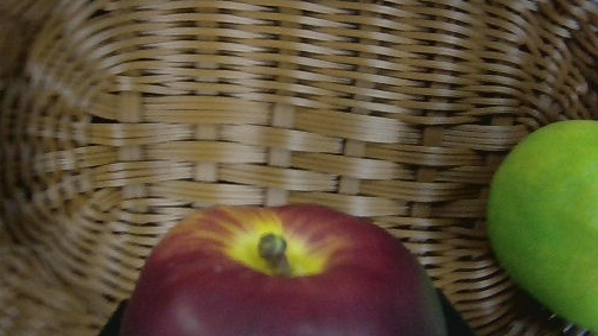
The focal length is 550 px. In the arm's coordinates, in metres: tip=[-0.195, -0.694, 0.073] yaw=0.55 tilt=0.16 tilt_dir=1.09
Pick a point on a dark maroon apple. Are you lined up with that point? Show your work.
Dark maroon apple: at (282, 317)
Where the gripper would land: (242, 247)
Gap right in the picture: about -0.009 m, ignoring height (the point only appears right of the landing spot because of the viewpoint)
Gap up in the picture: about 0.018 m, ignoring height (the point only appears below the landing spot because of the viewpoint)
Picture right, in the arm's axes = (cos(yaw), sin(yaw)) = (cos(0.55), sin(0.55)) = (0.853, 0.523)
Picture up, in the arm's axes = (-sin(yaw), cos(yaw)) = (-0.523, 0.853)
Move = gap right * picture right + gap up * picture up = -0.009 * (0.853, 0.523) + 0.018 * (-0.523, 0.853) = (-0.017, 0.011) m
New position = tip + move = (-0.195, -0.694) + (-0.017, 0.011) = (-0.212, -0.683) m
Length of the move = sqrt((-0.017)^2 + 0.011^2) = 0.02025 m
Lined up (within 0.02 m)? 0.02025 >= 0.02, so no
